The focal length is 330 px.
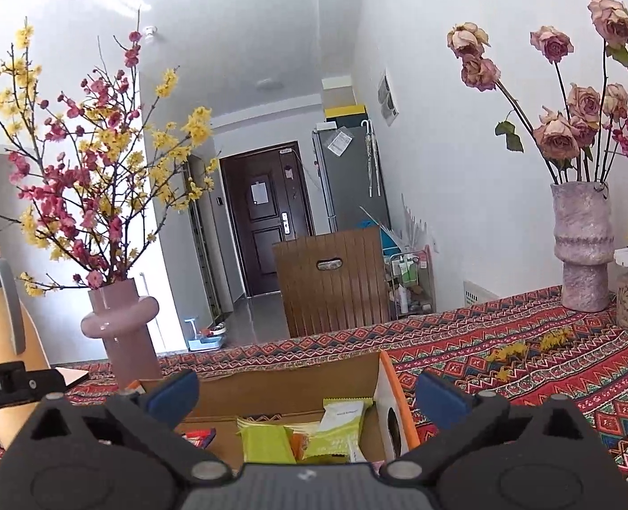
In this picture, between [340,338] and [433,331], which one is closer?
[433,331]

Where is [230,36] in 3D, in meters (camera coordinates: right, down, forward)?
(-0.691, -1.904, 2.345)

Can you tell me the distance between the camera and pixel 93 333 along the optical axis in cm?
44.7

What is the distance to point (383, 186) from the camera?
301.0 cm

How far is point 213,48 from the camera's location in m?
2.498

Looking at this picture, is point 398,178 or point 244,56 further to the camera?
point 244,56

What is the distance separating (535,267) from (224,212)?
418.9cm

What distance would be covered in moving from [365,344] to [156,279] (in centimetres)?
257.4

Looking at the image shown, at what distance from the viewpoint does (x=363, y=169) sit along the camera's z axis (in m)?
2.998

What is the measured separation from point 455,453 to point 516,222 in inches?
43.18

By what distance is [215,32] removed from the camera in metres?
2.221

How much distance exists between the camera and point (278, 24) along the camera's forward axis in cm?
227.3

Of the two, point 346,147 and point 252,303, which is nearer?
point 346,147

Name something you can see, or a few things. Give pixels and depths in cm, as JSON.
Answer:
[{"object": "light green packet", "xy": [338, 427], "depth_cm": 28.1}]

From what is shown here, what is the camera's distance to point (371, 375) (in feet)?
1.177

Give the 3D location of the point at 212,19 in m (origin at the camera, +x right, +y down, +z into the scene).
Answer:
(-0.763, -1.869, 2.034)

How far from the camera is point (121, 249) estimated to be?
47.9cm

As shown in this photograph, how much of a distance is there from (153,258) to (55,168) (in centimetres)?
251.1
